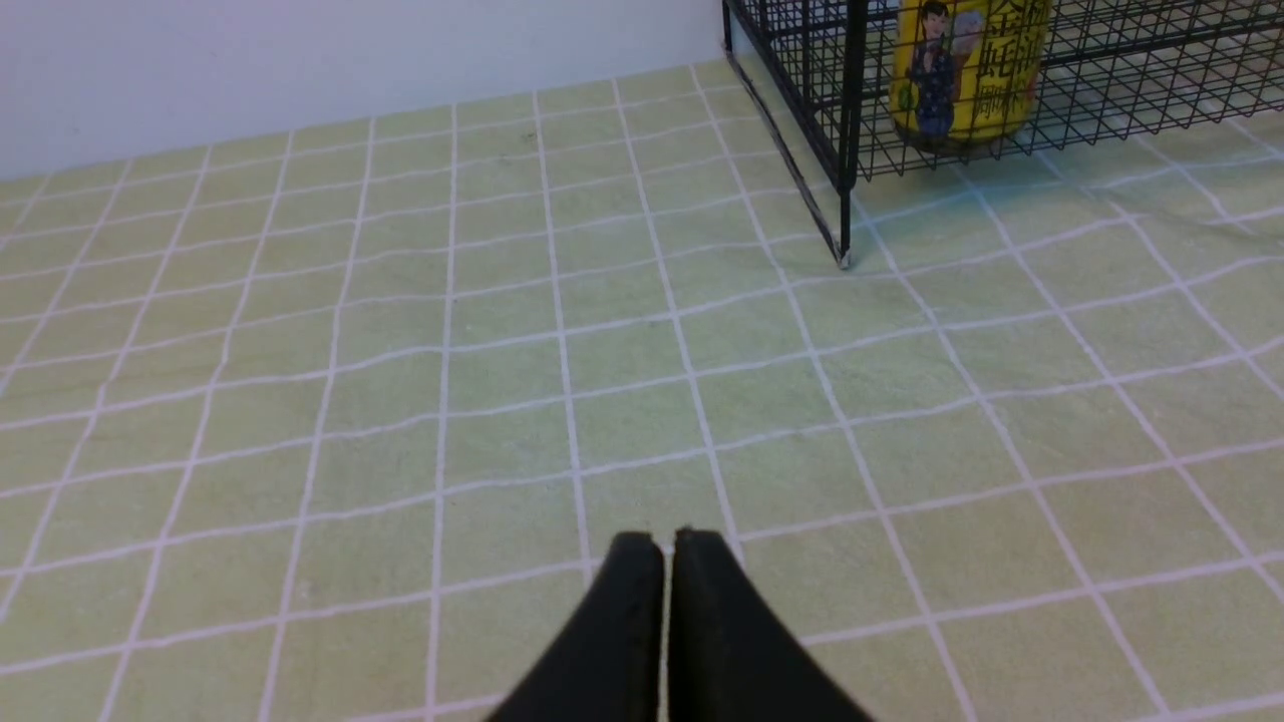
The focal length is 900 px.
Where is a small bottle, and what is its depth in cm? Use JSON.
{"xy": [969, 43], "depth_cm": 39.4}
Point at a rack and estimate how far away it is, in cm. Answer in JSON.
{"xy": [1152, 66], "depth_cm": 51.6}
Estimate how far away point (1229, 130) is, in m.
0.458
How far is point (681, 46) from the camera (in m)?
0.563
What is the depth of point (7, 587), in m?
0.313
